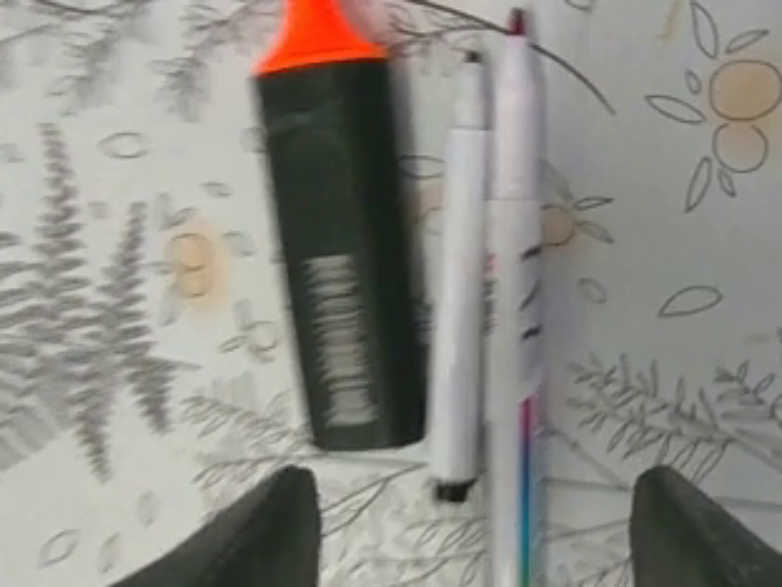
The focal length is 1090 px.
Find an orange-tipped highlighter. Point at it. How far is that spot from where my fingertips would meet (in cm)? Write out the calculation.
Where the fingertips would meet: at (473, 490), depth ≈ 14.9 cm
Orange-tipped highlighter: at (324, 86), depth ≈ 19.8 cm
Forward = object depth − fingertip depth = 19.8 − 14.9 = 4.9 cm
Right of the fingertips ≈ -2.7 cm
Down from the fingertips ≈ -6.8 cm
Distance = √(forward² + right² + down²) = √(4.9² + (-2.7)² + (-6.8)²) = 8.8 cm
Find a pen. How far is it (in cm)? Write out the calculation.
Location: (457, 307)
Edge pixels: (451, 503), (466, 54)
Apparent size = √((466 − 451)² + (503 − 54)²) = 449 px
True size ≈ 8.6 cm
Depth = focal length × true size / apparent size = 1090 × 8.6 / 449 = 20.9 cm
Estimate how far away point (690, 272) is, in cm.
19.9
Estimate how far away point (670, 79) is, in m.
0.20
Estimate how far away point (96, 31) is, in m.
0.23
